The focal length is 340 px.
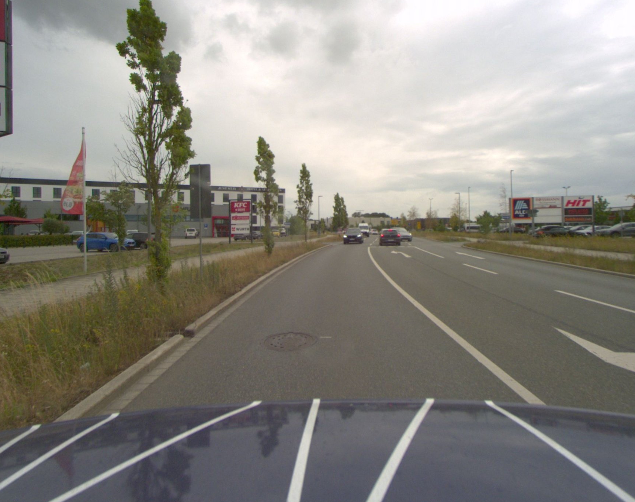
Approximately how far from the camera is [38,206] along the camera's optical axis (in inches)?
2270

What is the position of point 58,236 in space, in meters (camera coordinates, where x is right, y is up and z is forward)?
(-26.80, 1.49, 34.64)

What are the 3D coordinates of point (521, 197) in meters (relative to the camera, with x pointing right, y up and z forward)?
(21.93, 5.77, 35.78)

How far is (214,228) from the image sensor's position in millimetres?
68282

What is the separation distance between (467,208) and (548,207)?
25766 millimetres

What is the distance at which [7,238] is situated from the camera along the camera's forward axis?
2984cm

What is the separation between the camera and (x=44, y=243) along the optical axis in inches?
1312

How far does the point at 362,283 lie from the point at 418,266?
4.30 metres

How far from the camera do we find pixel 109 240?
25587 mm

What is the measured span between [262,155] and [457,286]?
12.4 m

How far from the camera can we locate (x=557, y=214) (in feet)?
115

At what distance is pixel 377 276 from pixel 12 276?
1698cm

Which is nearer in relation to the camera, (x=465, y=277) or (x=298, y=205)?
(x=465, y=277)

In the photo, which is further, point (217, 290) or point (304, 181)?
point (304, 181)

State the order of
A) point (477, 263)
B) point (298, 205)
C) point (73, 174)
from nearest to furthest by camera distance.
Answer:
point (477, 263) → point (73, 174) → point (298, 205)

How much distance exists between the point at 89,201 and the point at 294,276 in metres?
13.9

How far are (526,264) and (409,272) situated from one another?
21.1 ft

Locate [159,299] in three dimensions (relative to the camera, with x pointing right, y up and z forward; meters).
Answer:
(-3.24, -0.99, 6.94)

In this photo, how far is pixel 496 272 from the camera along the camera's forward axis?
11863 mm

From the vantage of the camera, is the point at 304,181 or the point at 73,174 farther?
the point at 304,181

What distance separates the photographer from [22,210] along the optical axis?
150ft

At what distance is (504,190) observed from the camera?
39782 mm

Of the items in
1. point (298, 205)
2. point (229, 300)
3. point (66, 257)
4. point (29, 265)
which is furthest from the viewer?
point (298, 205)
